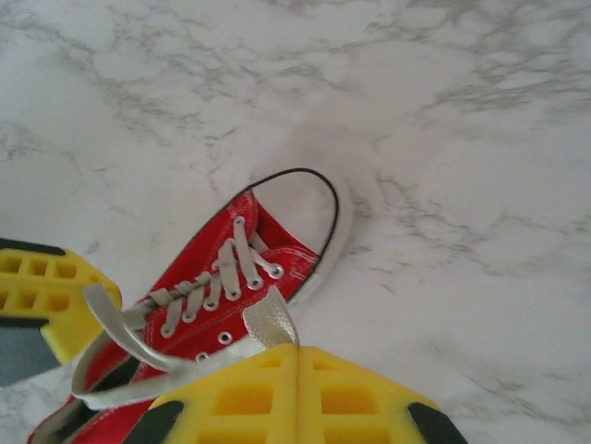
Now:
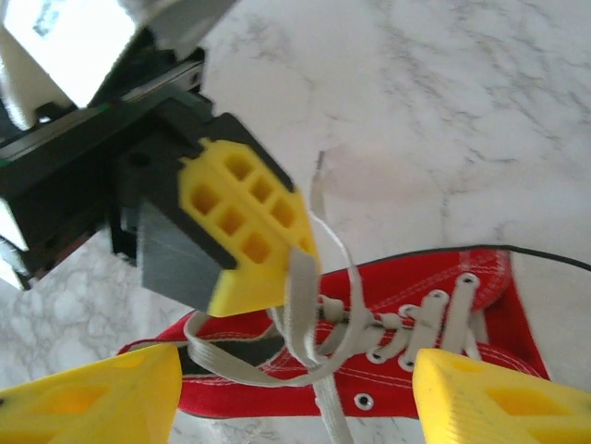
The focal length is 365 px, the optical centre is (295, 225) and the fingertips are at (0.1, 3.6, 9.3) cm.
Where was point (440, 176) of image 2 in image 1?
[199, 165]
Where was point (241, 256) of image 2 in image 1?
[48, 314]
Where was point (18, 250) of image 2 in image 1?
out of view
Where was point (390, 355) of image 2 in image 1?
[218, 298]
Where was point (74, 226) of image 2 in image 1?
out of view
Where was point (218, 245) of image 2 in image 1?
[24, 319]
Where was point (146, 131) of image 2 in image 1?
out of view
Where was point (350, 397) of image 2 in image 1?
[216, 341]
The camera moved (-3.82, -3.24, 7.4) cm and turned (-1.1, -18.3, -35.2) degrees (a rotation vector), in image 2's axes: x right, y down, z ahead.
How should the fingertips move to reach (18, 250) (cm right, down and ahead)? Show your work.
Match in image 1: out of view, so can't triangulate
Depth by eye: about 10.9 cm
Right of the camera = (x - centre x) * depth / focal length = (18 - 295) * 10.9 / 365 = -8.3 cm
Down from the camera = (y - centre y) * depth / focal length = (250 - 225) * 10.9 / 365 = 0.7 cm
From the fingertips = (right, down, depth) - fingertips = (-8.3, 0.7, 10.9) - (0.1, 3.6, 9.3) = (-8.4, -2.9, 1.6) cm
Would closing now pinch that exact spot? no
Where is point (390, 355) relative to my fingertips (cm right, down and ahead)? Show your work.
Match in image 1: (218, 298)
Lens distortion: small
With the camera's turn undone = (218, 298) rotated by (1.1, 18.3, 35.2) degrees = (304, 267)
Disparity in y = 267 - 355 = -88 px
Pixels from centre = 267 - 225 = 42 px
Depth = (focal length * move down - pixels from centre * move ahead) / disparity = (365 * (-3.24) - 42 * 7.4) / (-88) = (-1182.6 - 310.8) / (-88) = -1493.4 / (-88) = 17.0 cm
Right of the camera = (x - centre x) * depth / focal length = (390 - 295) * 17.0 / 365 = 4.4 cm
Down from the camera = (y - centre y) * depth / focal length = (355 - 225) * 17.0 / 365 = 6.1 cm
From the fingertips = (right, down, depth) - fingertips = (4.4, 6.1, 17.0) - (0.1, 3.6, 9.3) = (4.3, 2.5, 7.7) cm
Would closing now pinch that exact spot? no
